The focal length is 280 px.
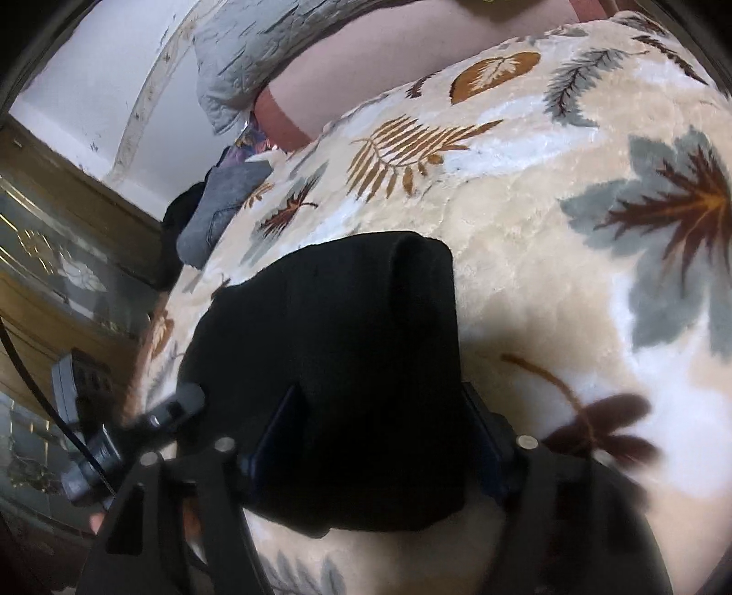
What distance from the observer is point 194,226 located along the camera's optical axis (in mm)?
489

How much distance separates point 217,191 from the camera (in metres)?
0.49

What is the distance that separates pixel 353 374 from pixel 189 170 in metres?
1.21

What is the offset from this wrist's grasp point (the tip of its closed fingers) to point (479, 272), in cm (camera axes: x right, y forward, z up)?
(5.2, 0.4, 5.8)

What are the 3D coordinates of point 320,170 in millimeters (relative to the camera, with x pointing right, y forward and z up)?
(-66, 321, 184)

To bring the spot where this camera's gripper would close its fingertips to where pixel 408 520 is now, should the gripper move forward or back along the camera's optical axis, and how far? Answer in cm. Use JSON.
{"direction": "back", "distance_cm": 4.4}

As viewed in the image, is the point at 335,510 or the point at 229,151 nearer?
the point at 335,510

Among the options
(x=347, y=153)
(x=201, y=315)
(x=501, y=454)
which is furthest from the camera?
(x=201, y=315)

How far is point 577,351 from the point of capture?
89 millimetres

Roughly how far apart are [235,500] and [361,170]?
0.28m

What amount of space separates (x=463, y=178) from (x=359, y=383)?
0.479 feet

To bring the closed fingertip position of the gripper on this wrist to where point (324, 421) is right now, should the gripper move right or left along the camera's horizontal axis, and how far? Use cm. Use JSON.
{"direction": "left", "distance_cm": 1.9}

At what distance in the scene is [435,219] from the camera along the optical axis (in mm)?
164

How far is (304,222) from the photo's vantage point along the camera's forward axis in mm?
274

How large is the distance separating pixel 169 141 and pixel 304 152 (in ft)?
2.62

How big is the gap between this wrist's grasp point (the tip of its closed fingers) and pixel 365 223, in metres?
0.13

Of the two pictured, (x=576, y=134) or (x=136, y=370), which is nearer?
(x=576, y=134)

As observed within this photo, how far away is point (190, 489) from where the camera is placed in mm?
57

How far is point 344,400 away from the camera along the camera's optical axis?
0.326 ft

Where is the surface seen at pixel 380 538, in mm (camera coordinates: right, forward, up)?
(3, 98, -100)

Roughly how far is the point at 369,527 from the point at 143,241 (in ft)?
4.55

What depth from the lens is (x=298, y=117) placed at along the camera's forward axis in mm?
455

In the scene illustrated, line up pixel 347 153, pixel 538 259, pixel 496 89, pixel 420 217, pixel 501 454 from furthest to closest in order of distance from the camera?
pixel 347 153 → pixel 496 89 → pixel 420 217 → pixel 538 259 → pixel 501 454

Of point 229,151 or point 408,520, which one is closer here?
point 408,520

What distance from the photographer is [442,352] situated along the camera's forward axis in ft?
0.36

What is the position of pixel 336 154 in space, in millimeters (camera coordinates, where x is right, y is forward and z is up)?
(-46, 317, 205)
